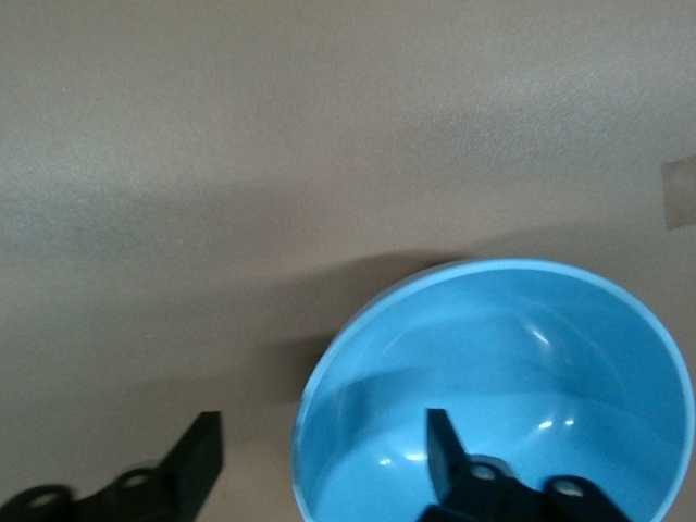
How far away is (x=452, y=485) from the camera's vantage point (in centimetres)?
10.6

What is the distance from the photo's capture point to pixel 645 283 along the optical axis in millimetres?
187

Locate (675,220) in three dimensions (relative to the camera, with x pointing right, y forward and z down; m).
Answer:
(0.140, 0.181, -0.020)

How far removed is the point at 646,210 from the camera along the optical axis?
0.179m

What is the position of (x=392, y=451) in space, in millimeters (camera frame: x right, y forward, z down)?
(18, 183, 81)

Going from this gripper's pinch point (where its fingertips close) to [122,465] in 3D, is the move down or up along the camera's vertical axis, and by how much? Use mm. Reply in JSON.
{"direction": "down", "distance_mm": 33}

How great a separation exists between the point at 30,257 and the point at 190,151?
8.2 cm

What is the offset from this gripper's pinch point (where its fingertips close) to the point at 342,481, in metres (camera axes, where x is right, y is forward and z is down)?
(0.007, 0.000, 0.022)

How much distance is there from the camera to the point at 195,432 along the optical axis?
0.136 meters

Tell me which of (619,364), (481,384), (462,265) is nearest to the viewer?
(462,265)

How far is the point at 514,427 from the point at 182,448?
140 mm

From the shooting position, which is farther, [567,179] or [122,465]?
[122,465]

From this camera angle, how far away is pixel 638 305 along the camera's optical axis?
0.128 m

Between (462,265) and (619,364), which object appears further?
(619,364)

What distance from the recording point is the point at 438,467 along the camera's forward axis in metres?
0.129

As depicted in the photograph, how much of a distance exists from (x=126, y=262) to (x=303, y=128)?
9.3 centimetres

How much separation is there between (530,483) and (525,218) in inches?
4.52

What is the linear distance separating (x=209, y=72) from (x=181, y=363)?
123 mm

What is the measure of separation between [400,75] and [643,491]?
18.0 cm

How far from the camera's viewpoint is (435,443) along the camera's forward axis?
13.4 cm

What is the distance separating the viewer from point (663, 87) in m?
0.168

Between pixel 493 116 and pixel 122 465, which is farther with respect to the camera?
pixel 122 465

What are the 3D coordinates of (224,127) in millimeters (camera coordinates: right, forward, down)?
(-50, 166, -55)

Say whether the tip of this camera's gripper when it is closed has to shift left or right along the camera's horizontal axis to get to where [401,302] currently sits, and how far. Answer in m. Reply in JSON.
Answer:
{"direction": "right", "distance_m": 0.030}

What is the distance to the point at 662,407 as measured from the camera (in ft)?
0.478

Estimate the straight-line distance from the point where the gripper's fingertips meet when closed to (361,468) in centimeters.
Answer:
2.8

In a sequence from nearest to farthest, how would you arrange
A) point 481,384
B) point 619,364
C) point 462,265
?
point 462,265 < point 619,364 < point 481,384
